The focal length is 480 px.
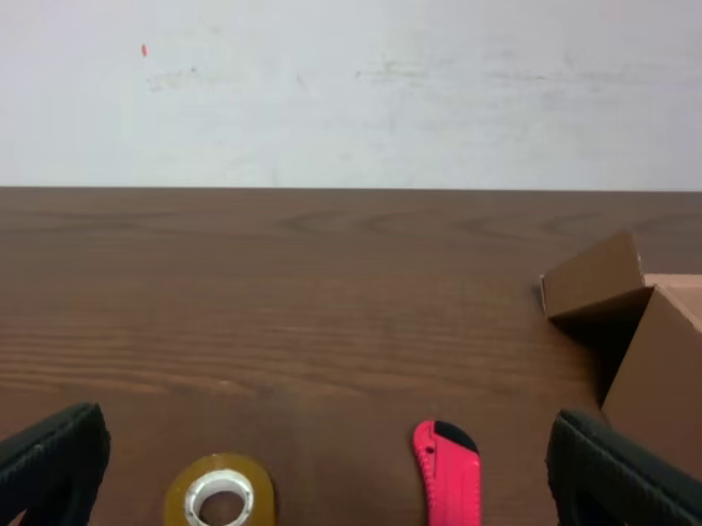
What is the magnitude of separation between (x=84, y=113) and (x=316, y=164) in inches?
10.95

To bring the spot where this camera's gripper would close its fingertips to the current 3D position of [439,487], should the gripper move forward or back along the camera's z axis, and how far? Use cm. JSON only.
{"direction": "forward", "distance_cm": 15.1}

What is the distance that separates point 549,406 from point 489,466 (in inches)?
2.71

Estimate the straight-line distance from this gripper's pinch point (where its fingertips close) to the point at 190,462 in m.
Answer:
0.212

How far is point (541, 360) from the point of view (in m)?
0.356

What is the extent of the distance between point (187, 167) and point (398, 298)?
327 millimetres

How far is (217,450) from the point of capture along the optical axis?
0.277 meters

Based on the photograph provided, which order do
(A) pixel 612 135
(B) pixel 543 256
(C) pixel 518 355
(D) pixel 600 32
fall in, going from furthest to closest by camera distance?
(A) pixel 612 135 > (D) pixel 600 32 > (B) pixel 543 256 > (C) pixel 518 355

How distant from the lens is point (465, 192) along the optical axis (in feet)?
1.991

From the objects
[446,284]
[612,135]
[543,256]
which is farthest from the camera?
[612,135]

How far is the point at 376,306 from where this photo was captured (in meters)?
0.403

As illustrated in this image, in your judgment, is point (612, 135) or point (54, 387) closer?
point (54, 387)

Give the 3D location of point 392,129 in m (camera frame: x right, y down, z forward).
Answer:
(0.048, -0.156, 0.559)

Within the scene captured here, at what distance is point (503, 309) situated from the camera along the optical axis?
0.406 m

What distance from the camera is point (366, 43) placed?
50.7 centimetres

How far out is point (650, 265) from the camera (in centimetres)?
47.6

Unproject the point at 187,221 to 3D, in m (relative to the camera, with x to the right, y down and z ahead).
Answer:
(-0.182, -0.047, 0.521)

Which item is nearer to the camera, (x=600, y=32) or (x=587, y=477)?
(x=587, y=477)

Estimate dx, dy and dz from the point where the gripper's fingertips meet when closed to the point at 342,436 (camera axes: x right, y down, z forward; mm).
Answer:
(1, 72, 196)

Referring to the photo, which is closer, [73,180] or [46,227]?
[46,227]

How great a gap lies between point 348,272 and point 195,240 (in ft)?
0.552

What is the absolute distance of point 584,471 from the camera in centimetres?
8.3

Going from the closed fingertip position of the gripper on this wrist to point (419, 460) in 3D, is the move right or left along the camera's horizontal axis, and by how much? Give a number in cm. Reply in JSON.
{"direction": "right", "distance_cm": 4.4}

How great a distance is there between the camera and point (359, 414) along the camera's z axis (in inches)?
12.04

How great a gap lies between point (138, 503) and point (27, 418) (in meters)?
0.105

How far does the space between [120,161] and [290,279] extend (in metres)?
0.302

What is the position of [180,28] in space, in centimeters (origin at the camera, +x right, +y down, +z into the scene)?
(-18.0, -24.8, 49.0)
